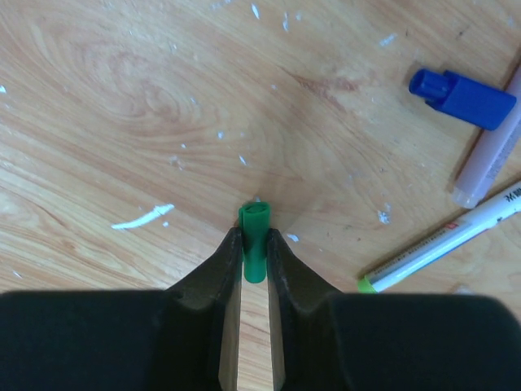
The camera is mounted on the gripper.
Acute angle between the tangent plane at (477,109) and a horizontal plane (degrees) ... 1
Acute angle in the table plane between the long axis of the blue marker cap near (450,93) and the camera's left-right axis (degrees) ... 19
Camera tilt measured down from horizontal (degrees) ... 59
